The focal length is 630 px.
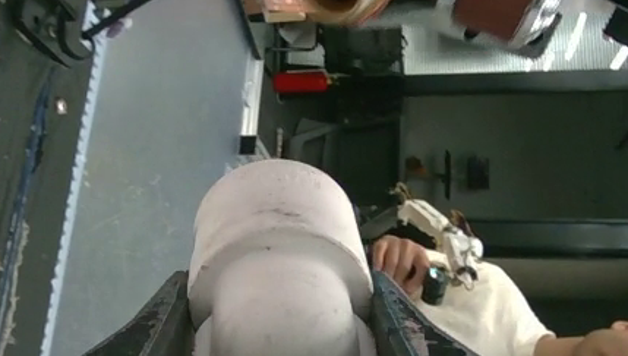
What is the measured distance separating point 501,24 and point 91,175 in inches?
15.12

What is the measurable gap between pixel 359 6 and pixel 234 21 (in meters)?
0.726

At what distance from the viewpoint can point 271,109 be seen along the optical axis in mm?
4298

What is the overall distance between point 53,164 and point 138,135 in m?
0.145

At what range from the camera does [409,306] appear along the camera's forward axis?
11.6 cm

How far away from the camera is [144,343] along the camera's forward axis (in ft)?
0.311

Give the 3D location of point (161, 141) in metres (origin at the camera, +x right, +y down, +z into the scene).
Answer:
(-0.155, -0.037, 0.640)

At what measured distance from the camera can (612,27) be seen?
0.284 m

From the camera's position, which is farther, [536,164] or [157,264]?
[536,164]

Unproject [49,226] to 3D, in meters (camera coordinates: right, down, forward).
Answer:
(-0.190, 0.035, 0.444)

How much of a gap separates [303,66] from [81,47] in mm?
4035

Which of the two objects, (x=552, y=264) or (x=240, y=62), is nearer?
(x=240, y=62)

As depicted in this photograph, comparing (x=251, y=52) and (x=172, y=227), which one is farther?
(x=251, y=52)

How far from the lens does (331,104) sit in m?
4.460

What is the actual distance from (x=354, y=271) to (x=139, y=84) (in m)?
0.518

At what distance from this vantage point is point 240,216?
12.4cm

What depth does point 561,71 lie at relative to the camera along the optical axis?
14.355ft

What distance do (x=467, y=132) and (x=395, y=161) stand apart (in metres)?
1.508

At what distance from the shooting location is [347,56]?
13.679 feet

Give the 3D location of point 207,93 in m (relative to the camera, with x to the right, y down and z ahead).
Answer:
(-0.131, -0.103, 0.773)

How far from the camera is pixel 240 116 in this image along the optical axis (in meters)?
0.914

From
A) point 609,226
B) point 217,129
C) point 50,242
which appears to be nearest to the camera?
point 50,242

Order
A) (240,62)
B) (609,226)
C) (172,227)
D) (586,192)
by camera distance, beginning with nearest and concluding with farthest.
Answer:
(172,227)
(240,62)
(609,226)
(586,192)
